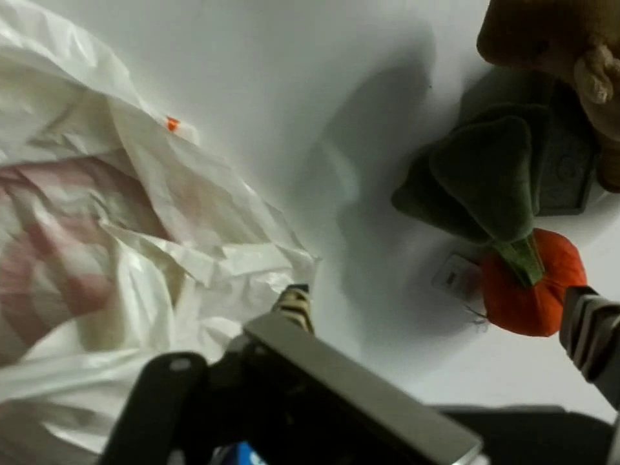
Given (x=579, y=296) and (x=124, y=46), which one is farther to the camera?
(x=124, y=46)

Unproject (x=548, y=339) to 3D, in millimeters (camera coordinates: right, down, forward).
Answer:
(221, 99, 422)

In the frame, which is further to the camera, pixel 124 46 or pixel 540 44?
pixel 124 46

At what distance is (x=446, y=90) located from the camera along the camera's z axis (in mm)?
320

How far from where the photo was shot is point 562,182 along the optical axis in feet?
1.06

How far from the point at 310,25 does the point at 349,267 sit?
17.7 cm

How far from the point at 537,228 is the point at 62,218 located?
34.0 cm

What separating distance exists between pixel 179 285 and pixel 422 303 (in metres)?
0.19

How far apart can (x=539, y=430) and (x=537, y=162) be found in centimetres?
25.4

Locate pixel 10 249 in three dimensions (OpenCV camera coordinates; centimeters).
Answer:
(-19.6, 1.1, 33.0)

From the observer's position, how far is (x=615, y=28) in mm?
232

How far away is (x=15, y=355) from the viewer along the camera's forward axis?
35.8 centimetres

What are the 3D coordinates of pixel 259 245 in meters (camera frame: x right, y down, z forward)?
(-0.035, 0.009, 0.338)

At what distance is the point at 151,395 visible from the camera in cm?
9.4

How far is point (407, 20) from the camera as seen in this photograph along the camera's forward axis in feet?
0.98

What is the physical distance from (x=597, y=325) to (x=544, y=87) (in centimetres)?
22.4

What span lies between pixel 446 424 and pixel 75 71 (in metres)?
0.29

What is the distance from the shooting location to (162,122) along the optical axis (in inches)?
11.96

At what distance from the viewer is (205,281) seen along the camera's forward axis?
332mm

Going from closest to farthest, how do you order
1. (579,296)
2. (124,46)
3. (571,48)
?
(579,296) < (571,48) < (124,46)

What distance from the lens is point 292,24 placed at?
0.974ft

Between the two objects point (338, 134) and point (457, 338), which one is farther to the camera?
point (457, 338)

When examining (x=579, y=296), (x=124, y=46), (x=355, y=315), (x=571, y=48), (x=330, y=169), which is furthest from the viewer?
(x=355, y=315)
